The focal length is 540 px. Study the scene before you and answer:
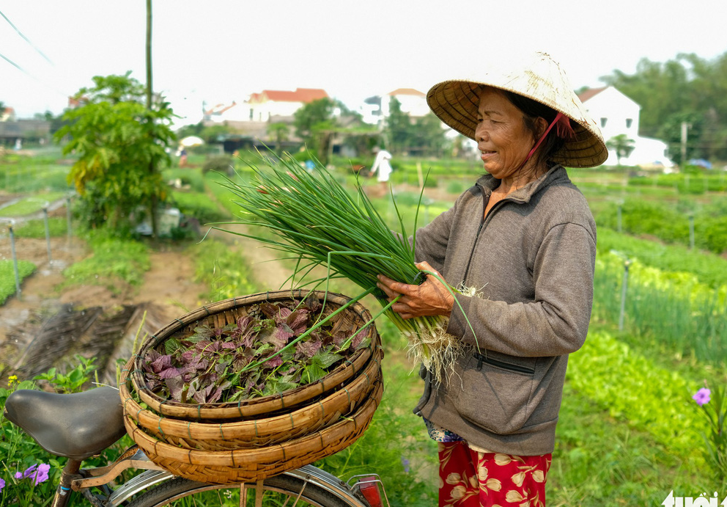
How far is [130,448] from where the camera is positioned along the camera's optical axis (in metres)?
1.37

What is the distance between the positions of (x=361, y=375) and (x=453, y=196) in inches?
658

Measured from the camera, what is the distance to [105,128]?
6.63 m

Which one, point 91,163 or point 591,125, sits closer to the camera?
point 591,125

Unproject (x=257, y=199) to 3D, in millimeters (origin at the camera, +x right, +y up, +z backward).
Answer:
(-268, 137, -1375)

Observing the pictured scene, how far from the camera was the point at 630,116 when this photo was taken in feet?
130

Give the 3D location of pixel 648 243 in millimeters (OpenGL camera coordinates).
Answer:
(4922, 165, -9204)

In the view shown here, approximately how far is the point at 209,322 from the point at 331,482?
53cm

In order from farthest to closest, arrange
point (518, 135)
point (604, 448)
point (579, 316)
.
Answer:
1. point (604, 448)
2. point (518, 135)
3. point (579, 316)

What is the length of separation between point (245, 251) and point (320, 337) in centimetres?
605

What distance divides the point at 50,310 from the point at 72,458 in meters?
3.13

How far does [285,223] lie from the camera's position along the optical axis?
1.41 metres

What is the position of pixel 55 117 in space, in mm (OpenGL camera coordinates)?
(-3976, 1750, -7088)

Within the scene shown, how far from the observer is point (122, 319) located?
4076 mm

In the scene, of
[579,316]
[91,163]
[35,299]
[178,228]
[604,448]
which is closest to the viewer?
[579,316]

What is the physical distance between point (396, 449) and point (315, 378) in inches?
42.7

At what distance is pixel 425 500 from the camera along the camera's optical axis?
225cm

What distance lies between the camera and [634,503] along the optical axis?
2.32 m

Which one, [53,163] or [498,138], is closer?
[498,138]

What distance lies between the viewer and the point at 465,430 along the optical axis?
4.81 feet

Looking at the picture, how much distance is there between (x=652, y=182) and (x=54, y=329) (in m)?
24.0

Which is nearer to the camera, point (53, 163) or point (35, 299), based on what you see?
point (35, 299)

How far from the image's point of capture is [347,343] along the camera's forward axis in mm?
1211
